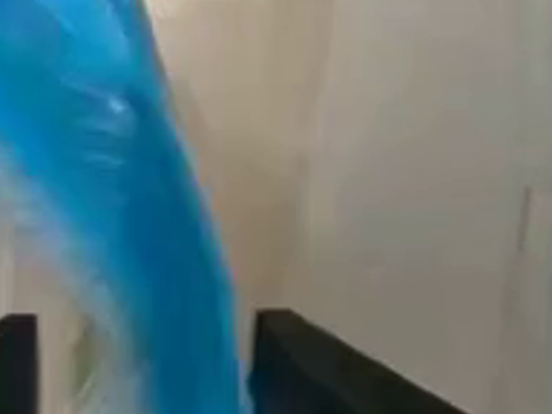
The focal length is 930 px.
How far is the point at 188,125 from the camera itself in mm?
210

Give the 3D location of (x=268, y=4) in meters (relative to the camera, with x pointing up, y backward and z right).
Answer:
(0.045, -0.210, -0.002)

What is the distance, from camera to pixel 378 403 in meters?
0.08

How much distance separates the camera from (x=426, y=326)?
212 mm

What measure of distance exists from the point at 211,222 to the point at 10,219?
4.6 cm

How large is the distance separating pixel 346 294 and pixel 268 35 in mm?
59

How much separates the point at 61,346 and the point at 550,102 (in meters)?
0.12

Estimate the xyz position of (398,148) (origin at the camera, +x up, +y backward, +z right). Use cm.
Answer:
(1.3, -21.2, 2.5)

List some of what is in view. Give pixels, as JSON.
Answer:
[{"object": "blue-and-white bar", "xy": [90, 102]}]

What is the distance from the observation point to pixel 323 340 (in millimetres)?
100

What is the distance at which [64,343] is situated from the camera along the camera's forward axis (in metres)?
0.21

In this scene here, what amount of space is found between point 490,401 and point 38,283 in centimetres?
10.0

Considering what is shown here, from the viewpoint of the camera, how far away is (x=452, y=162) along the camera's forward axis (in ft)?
0.69

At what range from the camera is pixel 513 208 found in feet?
0.70

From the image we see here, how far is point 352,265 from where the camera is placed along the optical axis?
0.694 feet
